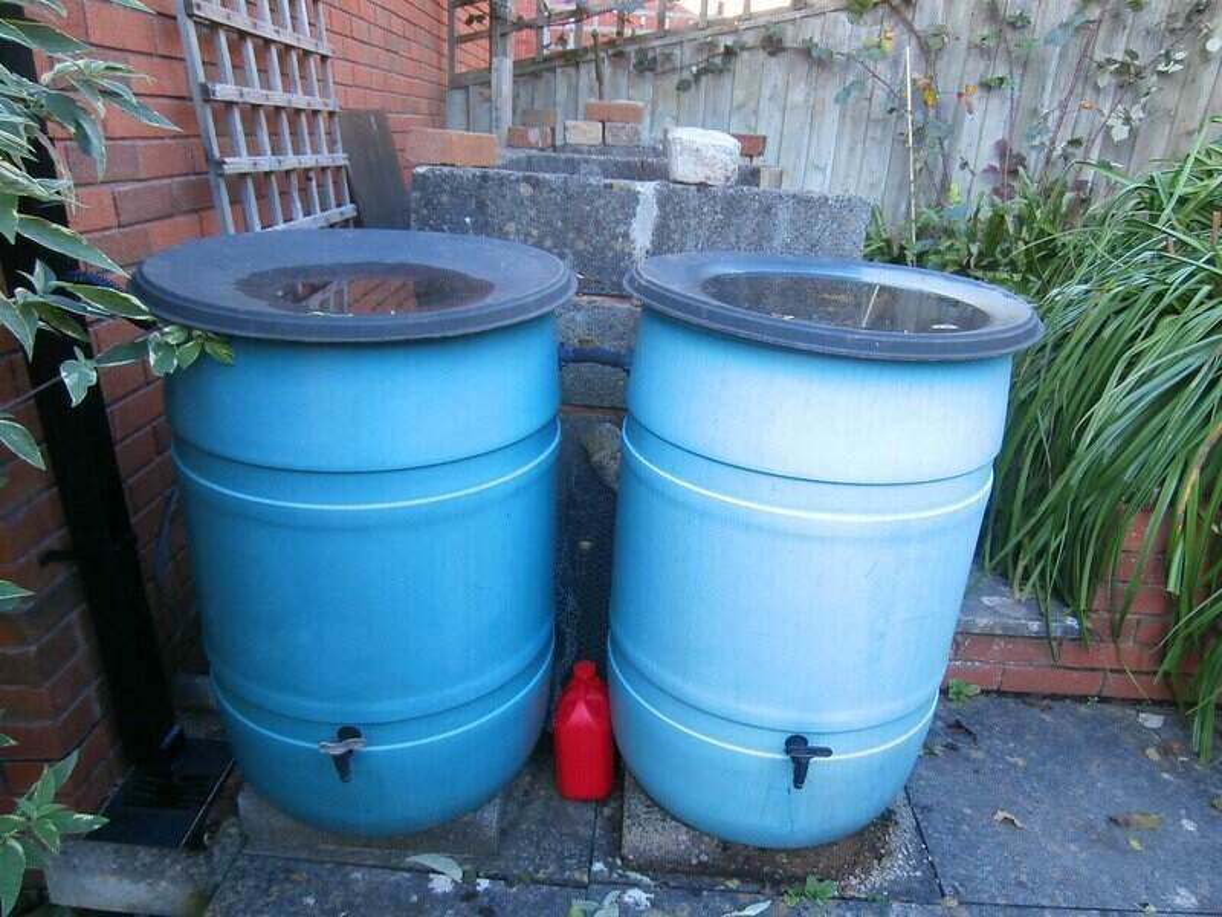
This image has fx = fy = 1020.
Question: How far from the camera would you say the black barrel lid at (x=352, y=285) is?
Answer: 5.1 ft

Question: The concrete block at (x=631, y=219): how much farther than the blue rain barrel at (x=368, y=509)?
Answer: 2.0 ft

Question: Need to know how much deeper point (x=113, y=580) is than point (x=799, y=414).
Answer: 0.8 ft

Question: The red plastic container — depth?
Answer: 6.0 ft

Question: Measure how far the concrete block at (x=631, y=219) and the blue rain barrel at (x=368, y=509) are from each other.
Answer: 3.0 ft

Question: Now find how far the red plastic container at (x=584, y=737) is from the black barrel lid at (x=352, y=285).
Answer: 2.9 ft

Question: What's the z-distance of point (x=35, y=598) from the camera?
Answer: 5.2 ft

